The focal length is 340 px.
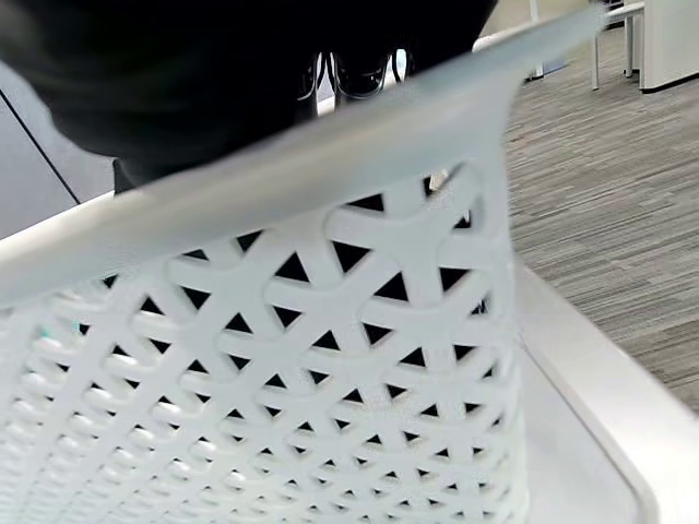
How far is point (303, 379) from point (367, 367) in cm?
1.4

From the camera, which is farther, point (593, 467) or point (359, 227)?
point (593, 467)

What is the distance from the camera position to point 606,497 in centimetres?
11.8

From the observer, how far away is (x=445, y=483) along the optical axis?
8.9 centimetres

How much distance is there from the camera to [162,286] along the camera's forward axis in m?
0.064

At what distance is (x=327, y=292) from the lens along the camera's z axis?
0.062m

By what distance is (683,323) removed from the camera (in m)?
1.012

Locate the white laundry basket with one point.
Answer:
(327, 360)

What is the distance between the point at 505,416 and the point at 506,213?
4.9 centimetres

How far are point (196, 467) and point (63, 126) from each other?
0.085 metres

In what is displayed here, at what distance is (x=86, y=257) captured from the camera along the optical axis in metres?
0.061

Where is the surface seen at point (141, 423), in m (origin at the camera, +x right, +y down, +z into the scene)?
(-0.047, 0.036, 0.086)

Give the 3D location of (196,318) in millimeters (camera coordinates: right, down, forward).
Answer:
(-27, 8, 67)

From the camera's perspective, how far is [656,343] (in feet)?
3.271

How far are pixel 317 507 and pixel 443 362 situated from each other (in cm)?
6.4

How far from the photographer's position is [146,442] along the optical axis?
8.9 centimetres

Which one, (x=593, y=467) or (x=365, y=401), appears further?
(x=593, y=467)
